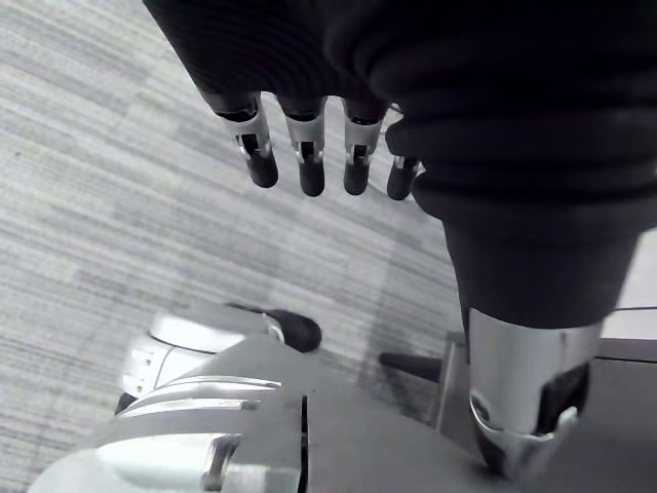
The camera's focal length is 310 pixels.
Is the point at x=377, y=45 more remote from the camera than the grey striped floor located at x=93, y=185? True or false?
False.
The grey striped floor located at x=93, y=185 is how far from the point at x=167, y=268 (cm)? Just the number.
18.4
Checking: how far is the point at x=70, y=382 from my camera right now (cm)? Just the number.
46.0
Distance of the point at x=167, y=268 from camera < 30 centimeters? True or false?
False.
